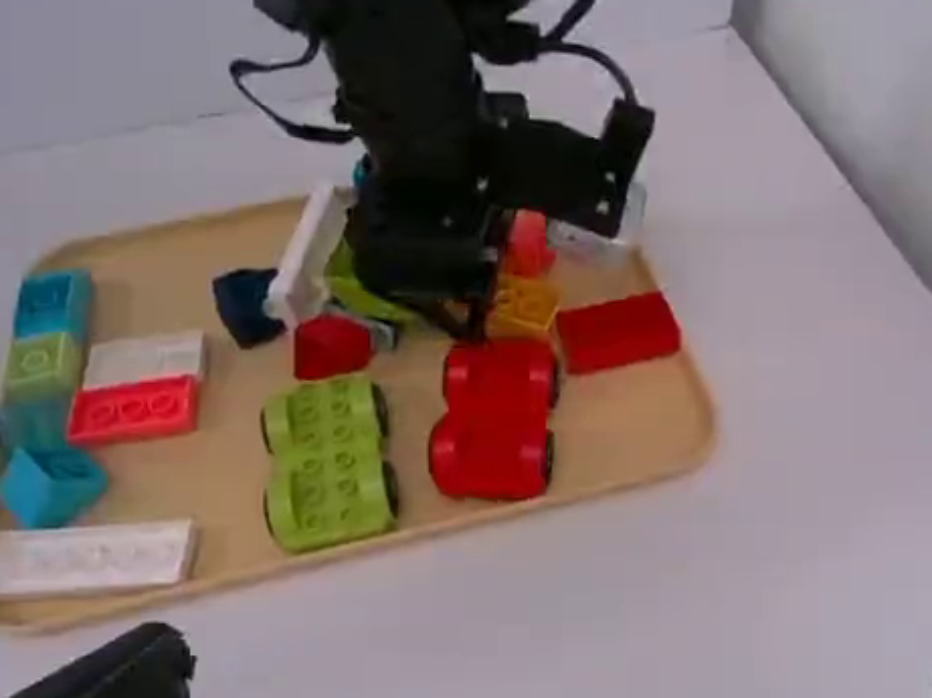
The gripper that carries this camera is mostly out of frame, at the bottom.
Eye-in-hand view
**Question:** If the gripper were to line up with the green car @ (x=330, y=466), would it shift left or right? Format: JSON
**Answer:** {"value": "left"}

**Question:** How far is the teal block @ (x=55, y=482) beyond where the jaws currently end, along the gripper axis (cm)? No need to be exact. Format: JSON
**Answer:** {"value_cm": 25}

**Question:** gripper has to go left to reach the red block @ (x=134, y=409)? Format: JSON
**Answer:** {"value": true}

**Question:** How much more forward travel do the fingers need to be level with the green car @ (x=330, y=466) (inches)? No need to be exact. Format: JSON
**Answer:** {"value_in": 11}

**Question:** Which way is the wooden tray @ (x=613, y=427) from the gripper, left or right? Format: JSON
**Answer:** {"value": "right"}

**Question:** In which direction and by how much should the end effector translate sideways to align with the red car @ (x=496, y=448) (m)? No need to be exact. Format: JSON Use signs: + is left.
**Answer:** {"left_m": 0.04}

